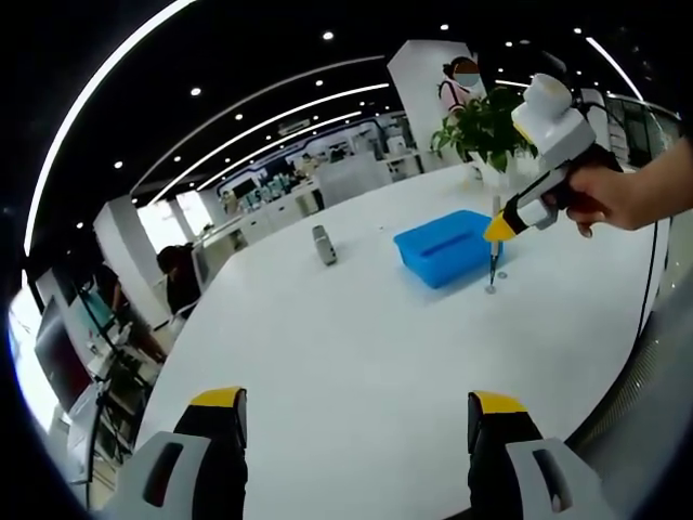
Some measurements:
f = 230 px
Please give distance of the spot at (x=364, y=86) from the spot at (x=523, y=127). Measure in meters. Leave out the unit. 5.01
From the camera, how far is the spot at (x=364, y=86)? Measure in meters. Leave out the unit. 3.38
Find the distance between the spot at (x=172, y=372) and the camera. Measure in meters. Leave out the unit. 0.38
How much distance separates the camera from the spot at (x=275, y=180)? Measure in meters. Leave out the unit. 4.54
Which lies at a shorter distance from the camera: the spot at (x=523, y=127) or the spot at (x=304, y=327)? spot at (x=523, y=127)
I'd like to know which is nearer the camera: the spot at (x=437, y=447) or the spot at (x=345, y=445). spot at (x=437, y=447)
